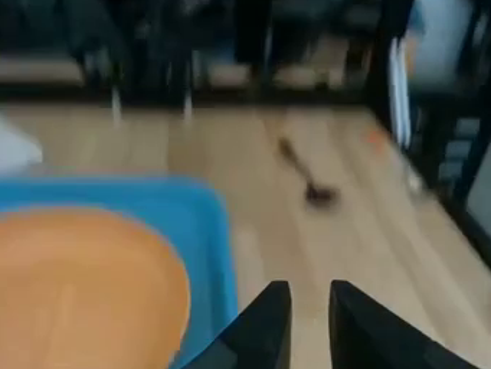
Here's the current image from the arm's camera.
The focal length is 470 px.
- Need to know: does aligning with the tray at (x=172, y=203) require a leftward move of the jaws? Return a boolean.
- True
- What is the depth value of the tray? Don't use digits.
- Fifty-three centimetres
